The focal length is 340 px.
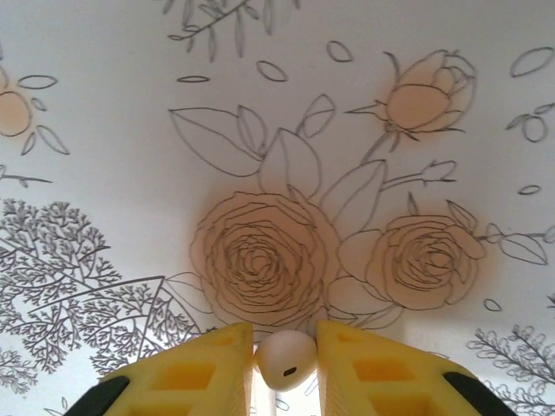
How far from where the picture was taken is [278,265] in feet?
0.295

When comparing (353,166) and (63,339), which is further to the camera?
(63,339)

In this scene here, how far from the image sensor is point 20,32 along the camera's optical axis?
84mm

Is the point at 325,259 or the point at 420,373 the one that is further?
the point at 325,259

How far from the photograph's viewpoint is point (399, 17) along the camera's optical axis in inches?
2.80

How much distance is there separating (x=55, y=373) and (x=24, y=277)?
0.116 ft

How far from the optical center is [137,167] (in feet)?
0.290

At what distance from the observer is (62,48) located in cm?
8.3

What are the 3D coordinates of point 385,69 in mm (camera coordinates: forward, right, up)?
(74, 23, 30)

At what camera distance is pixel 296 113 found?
7.9cm

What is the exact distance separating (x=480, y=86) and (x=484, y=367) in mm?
72

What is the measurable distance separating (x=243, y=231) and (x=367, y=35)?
55mm

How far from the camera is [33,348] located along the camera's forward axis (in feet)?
0.362

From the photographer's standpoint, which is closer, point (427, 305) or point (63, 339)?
point (427, 305)

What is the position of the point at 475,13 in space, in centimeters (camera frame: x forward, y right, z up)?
(6.9, 4.0, 4.0)

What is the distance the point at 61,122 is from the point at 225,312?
0.221 ft

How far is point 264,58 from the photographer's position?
0.253 feet

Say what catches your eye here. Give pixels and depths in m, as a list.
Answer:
- small white rounded earbud [284,360]: 0.089 m
